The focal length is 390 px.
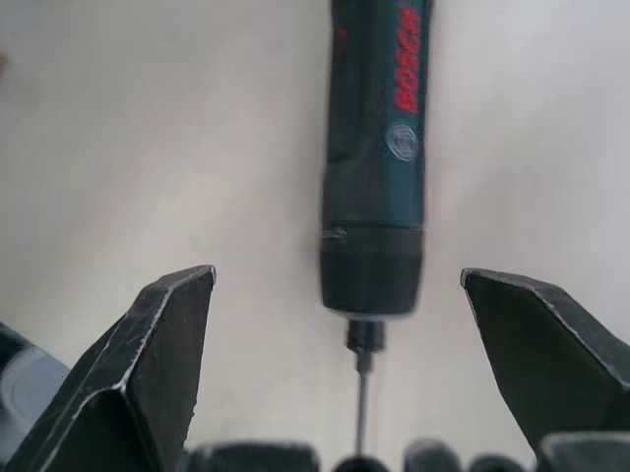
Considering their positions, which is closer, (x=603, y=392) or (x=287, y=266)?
(x=603, y=392)

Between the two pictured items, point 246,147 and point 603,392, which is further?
point 246,147

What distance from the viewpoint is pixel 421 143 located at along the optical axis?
0.453ft

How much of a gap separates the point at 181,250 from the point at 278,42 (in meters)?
0.097

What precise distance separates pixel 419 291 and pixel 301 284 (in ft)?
0.158

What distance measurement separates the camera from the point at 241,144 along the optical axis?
0.164 metres

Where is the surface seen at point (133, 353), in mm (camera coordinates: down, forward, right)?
(19, 61, -29)

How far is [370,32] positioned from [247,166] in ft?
0.232

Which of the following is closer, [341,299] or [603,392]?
[603,392]

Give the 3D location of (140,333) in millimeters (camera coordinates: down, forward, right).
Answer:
(17, 65, -30)

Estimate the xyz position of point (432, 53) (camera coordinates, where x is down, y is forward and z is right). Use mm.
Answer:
(-74, 158, 48)

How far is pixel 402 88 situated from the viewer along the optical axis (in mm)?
132

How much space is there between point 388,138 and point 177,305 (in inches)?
3.47

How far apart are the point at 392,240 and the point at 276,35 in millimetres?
100

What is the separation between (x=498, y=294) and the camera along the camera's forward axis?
8.7 centimetres

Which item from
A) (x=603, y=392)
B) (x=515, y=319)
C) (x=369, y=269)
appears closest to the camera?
(x=603, y=392)

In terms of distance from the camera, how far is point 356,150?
13.2cm

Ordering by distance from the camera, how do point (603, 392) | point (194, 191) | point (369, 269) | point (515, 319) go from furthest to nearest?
1. point (194, 191)
2. point (369, 269)
3. point (515, 319)
4. point (603, 392)

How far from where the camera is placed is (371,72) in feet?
0.431

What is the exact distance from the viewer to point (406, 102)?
133 mm

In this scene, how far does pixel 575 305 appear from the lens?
0.071 metres

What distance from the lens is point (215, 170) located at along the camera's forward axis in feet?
0.540

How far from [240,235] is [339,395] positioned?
7.9 cm
